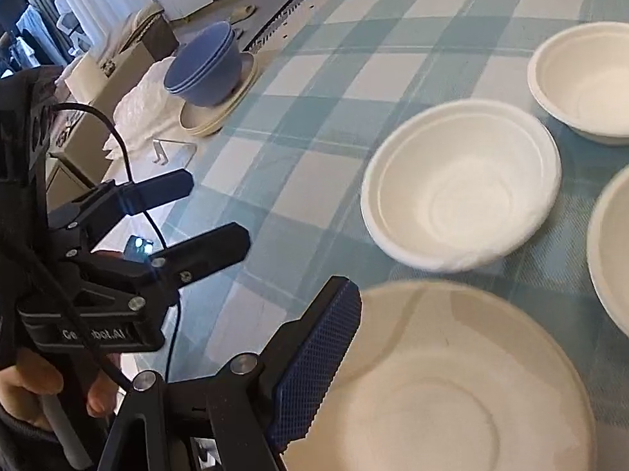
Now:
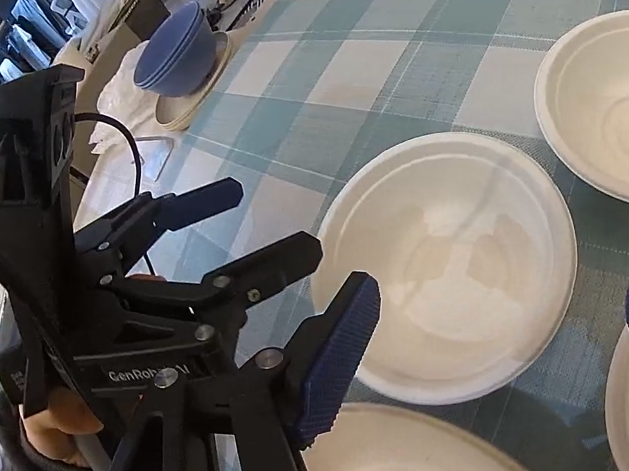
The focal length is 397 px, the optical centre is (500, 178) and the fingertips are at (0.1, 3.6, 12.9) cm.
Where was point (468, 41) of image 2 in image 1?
[474, 53]
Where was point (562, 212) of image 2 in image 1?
[550, 145]
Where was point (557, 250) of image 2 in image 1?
[548, 164]
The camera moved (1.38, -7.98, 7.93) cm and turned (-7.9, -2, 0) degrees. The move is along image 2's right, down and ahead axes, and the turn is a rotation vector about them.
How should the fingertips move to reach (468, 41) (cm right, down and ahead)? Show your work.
Same point in image 1: (474, 53)
Lens distortion: small
Without the rotation = (474, 53) rotated by (7.9, 2, 0) degrees = (487, -10)
Shift in y = -10 − 41 = -51 px
Pixels from centre = -10 − 178 = -188 px
Depth = (focal length × move down − pixels from centre × move ahead) / shift = (397 × (-7.98) − (-188) × 7.93) / (-51) = (-3168.06 − (-1490.84)) / (-51) = -1677.22 / (-51) = 32.9 cm
Right of the camera ≈ -2.8 cm
Down from the camera ≈ -11.9 cm
Offset = (right, down, depth) − fingertips = (-2.8, -11.9, 32.9) − (0.1, 3.6, 12.9) = (-2.9, -15.5, 20.0) cm
Between the fingers? no
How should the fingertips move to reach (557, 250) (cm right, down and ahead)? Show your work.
Same point in image 1: (548, 164)
Lens distortion: small
Without the rotation = (548, 164) rotated by (7.9, 2, 0) degrees = (563, 108)
Shift in y = 108 − 250 = -142 px
Pixels from centre = 108 − 178 = -70 px
Depth = (focal length × move down − pixels from centre × move ahead) / shift = (397 × (-7.98) − (-70) × 7.93) / (-142) = (-3168.06 − (-555.1)) / (-142) = -2612.96 / (-142) = 18.4 cm
Right of the camera = (x − centre x) × depth / focal length = (557 − 500) × 18.4 / 397 = 2.6 cm
Down from the camera = (y − centre y) × depth / focal length = (250 − 178) × 18.4 / 397 = 3.3 cm
Offset = (right, down, depth) − fingertips = (2.6, 3.3, 18.4) − (0.1, 3.6, 12.9) = (2.5, -0.3, 5.5) cm
Between the fingers? no
